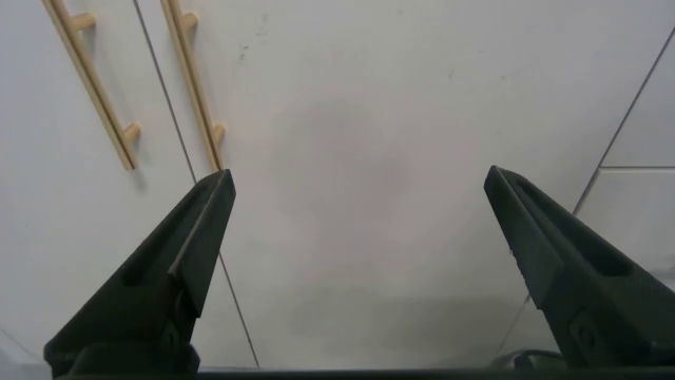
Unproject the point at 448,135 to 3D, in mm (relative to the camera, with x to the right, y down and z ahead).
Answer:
(95, -48, 293)

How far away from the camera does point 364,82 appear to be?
0.871 feet

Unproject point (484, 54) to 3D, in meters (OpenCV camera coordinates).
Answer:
(0.107, -0.100, 0.249)

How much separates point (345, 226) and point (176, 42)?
0.740 ft

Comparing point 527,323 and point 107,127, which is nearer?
point 107,127

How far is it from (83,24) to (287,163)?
179 millimetres

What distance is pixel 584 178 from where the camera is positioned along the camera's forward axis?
12.54 inches

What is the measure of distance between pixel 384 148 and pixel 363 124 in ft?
0.101

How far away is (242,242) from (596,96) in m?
0.359

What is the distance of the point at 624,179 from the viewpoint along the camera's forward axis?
1.046 feet

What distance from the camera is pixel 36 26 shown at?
247 mm

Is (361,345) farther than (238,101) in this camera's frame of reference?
Yes

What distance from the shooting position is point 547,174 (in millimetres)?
316

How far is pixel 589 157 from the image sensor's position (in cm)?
30.3

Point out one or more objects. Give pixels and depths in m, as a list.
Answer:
- cabinet doors (348, 126): 0.291 m

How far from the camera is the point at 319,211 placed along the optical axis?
1.164 ft

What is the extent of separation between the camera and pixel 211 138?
0.280 m

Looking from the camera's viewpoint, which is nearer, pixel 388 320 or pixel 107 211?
pixel 107 211
